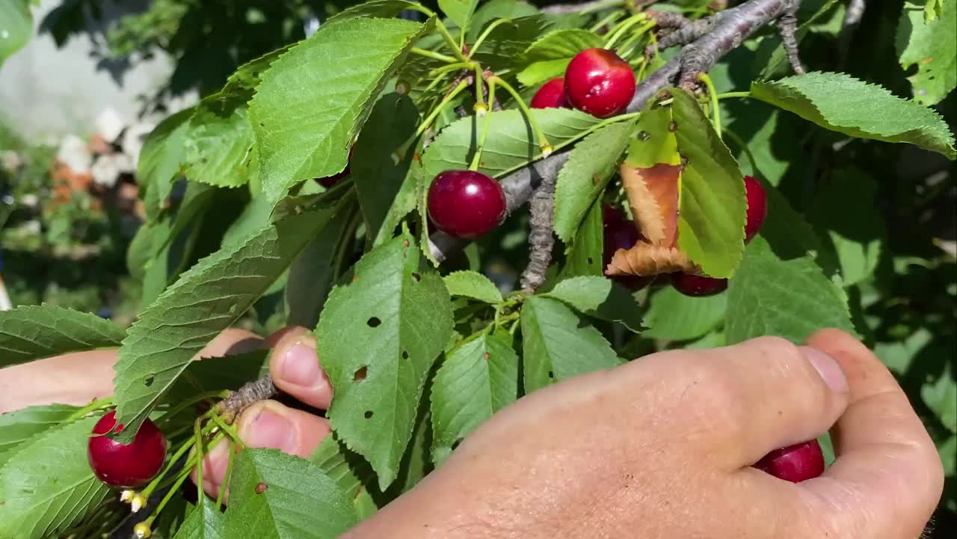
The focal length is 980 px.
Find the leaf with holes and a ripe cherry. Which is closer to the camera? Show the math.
Leaf with holes: pixel (386, 350), depth: about 23.9 cm
Ripe cherry: pixel (621, 241), depth: about 26.7 cm
Depths: 23.9 < 26.7
Answer: leaf with holes
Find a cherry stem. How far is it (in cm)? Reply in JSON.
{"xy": [484, 129], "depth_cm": 25.0}
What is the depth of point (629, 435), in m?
0.219
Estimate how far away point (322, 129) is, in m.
0.221
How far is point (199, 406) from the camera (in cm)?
26.5
